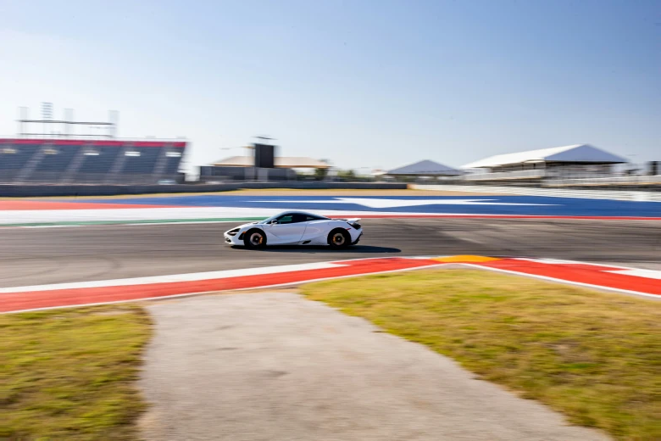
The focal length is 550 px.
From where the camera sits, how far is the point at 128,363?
4.66 meters

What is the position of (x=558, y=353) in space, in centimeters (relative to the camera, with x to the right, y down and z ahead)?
(209, 121, 507)

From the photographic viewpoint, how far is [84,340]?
17.6ft

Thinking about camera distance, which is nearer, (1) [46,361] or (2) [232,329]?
(1) [46,361]

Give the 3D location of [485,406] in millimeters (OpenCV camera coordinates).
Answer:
(1083, 1302, 3884)

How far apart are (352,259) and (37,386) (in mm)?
8813

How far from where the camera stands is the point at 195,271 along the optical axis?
10.6m

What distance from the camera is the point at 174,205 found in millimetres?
29822

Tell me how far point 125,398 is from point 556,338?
4.02 metres

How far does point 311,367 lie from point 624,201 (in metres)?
30.5

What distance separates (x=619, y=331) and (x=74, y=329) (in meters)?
5.70

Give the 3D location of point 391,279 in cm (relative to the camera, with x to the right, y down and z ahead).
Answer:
(104, 100, 939)

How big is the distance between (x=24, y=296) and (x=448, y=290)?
6.18 m

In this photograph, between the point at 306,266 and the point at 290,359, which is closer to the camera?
the point at 290,359

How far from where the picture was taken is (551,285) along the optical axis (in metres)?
8.71

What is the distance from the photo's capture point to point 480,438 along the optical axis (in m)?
3.37

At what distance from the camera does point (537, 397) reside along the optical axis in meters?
4.06

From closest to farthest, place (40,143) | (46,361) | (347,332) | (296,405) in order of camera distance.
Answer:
1. (296,405)
2. (46,361)
3. (347,332)
4. (40,143)

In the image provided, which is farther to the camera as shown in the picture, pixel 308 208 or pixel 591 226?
pixel 308 208

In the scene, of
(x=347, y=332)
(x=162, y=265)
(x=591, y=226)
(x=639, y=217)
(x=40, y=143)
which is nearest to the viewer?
(x=347, y=332)

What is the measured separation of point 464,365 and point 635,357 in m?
1.56

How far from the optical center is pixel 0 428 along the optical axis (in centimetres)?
338

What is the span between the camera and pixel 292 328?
6062mm
